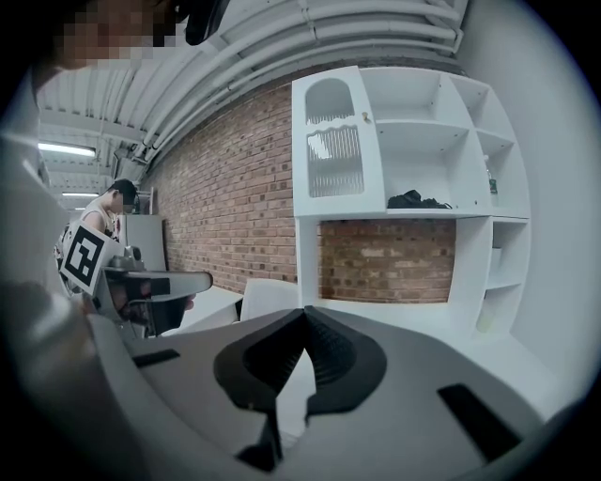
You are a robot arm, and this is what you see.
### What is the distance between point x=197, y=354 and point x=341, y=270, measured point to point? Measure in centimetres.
77.8 centimetres

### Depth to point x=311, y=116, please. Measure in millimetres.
442 millimetres

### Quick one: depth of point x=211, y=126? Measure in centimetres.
107.6 centimetres

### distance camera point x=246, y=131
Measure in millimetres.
925 millimetres

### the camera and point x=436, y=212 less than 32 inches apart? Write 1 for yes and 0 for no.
1

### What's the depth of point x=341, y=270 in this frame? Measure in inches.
30.1 inches

